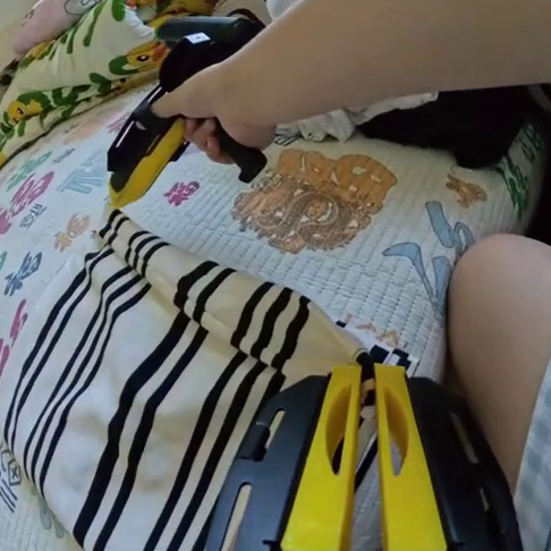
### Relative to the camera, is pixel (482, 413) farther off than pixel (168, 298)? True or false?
false

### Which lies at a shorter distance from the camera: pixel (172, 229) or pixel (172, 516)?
pixel (172, 516)

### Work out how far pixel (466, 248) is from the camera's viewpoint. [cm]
around 35 cm

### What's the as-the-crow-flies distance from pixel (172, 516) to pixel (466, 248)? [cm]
around 43 cm

